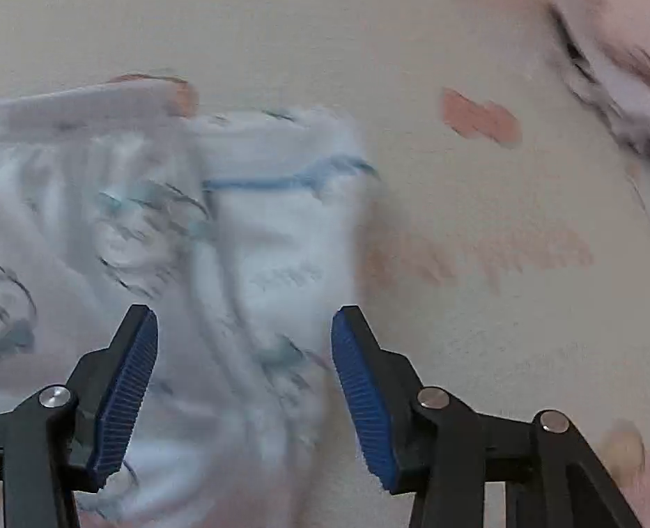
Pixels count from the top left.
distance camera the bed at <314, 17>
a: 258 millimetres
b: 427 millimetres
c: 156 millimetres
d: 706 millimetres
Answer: a: 258 millimetres
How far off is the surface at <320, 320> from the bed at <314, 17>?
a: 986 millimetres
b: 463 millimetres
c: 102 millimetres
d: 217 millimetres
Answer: d: 217 millimetres
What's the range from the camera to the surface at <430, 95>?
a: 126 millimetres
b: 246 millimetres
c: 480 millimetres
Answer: b: 246 millimetres
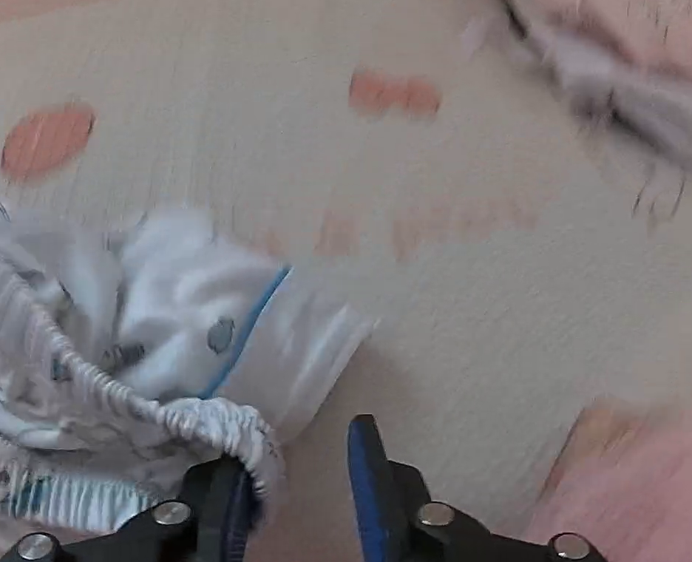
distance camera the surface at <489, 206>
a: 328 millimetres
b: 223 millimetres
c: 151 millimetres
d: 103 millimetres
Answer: b: 223 millimetres
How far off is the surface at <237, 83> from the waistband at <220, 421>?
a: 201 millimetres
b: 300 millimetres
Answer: a: 201 millimetres
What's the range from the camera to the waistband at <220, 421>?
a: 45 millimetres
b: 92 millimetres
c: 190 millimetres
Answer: b: 92 millimetres
